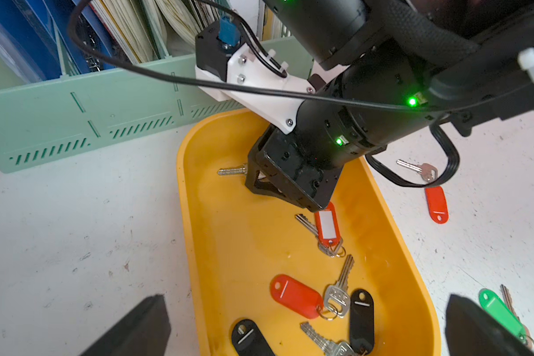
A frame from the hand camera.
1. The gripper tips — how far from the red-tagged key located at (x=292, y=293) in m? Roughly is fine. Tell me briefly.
The red-tagged key located at (x=292, y=293) is 0.19 m away.
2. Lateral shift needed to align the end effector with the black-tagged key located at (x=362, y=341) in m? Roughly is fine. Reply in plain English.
0.05 m to the right to line up with the black-tagged key located at (x=362, y=341).
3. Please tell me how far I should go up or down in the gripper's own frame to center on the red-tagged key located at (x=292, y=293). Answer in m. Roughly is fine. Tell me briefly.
The gripper should go 0.14 m down.
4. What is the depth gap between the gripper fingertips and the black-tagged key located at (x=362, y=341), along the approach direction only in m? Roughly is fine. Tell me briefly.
About 0.09 m, forward only.
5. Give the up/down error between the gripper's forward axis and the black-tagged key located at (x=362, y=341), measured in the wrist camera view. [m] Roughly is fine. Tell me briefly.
Nudge it 0.17 m down.
